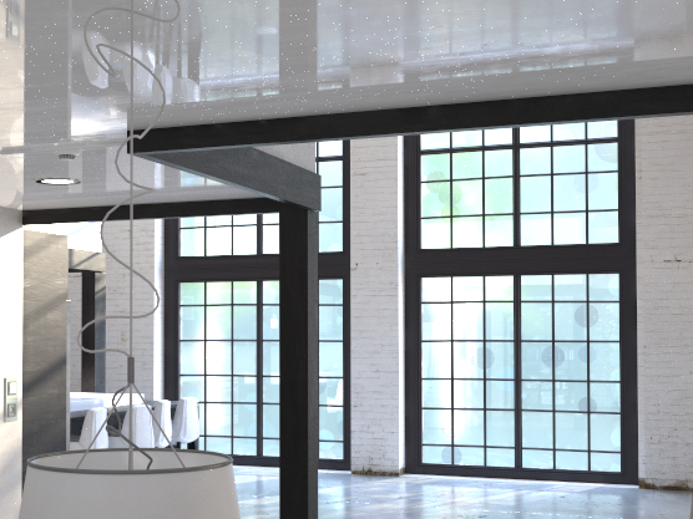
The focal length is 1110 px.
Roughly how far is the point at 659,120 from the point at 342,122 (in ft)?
27.9

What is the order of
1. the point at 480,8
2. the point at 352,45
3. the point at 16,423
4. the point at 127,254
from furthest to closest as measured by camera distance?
1. the point at 127,254
2. the point at 16,423
3. the point at 352,45
4. the point at 480,8

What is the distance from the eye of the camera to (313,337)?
5.80 metres

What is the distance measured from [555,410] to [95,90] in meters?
9.42

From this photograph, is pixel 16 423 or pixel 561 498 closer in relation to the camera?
pixel 16 423

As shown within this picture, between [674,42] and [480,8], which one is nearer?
[480,8]

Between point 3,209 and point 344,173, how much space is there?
6.90m

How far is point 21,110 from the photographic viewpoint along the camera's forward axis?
11.8 feet

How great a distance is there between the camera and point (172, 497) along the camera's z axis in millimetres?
1590

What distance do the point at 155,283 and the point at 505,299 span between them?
4.15 metres

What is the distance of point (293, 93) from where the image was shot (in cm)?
345

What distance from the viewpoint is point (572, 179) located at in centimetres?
1212

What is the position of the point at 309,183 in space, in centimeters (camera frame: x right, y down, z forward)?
(-19, -39, 576)

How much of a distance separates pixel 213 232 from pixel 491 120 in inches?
393

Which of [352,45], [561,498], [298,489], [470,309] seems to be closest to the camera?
[352,45]

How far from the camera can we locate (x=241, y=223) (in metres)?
13.3

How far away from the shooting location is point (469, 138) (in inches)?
492

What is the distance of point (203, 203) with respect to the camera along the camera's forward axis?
6.09 metres

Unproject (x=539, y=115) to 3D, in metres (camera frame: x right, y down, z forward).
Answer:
(0.60, -0.45, 3.56)

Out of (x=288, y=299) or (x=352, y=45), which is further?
(x=288, y=299)

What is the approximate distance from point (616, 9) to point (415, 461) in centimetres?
1013

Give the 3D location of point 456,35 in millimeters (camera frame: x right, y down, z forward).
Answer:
(272, -558, 2824)

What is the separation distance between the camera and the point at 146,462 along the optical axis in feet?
6.21
